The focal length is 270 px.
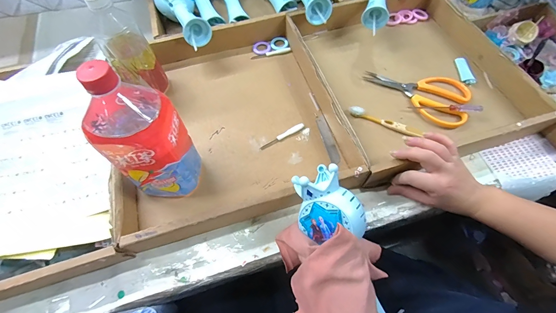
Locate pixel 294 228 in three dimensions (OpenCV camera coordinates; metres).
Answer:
(0.022, 0.093, 0.351)

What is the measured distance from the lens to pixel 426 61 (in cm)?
54.6

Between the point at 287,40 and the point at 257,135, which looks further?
the point at 287,40

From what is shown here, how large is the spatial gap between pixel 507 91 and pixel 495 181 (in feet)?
0.638

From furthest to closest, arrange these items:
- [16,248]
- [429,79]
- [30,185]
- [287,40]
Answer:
[287,40] > [429,79] > [30,185] > [16,248]

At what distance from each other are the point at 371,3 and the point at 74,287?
26.29 inches

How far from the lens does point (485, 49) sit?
522 mm

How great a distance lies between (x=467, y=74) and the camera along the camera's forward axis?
1.728 ft

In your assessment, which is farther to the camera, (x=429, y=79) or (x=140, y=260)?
(x=429, y=79)

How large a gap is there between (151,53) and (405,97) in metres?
0.452

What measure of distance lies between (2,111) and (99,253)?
0.297m

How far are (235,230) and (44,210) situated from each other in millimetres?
258

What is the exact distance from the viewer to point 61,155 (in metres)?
0.415

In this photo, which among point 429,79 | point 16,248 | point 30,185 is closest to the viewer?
point 16,248

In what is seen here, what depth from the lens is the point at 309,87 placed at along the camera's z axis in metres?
0.519

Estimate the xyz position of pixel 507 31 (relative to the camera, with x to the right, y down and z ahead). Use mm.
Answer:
(465, -253, 553)

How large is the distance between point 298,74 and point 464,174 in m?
0.327

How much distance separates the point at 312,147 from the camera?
0.460 metres

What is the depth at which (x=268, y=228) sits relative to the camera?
401 mm

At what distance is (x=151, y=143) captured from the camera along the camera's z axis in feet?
0.971

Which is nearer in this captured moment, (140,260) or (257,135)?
(140,260)

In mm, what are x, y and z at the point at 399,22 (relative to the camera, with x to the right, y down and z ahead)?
(270, -297, 606)

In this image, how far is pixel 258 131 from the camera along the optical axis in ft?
1.550
